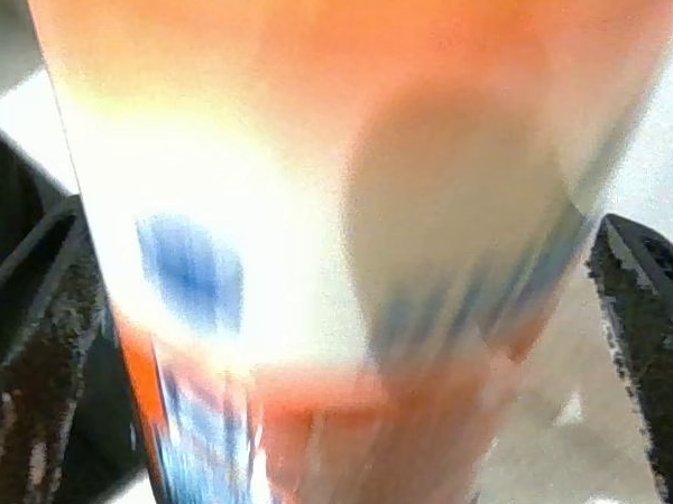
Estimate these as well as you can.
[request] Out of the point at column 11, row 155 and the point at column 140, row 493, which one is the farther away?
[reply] The point at column 11, row 155
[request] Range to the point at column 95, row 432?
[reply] 21 centimeters
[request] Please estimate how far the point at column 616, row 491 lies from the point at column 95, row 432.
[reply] 15 centimeters
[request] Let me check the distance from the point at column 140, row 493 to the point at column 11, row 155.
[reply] 15 centimeters
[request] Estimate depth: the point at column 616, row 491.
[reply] 21 centimeters
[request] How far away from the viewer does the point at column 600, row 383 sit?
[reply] 23 centimeters
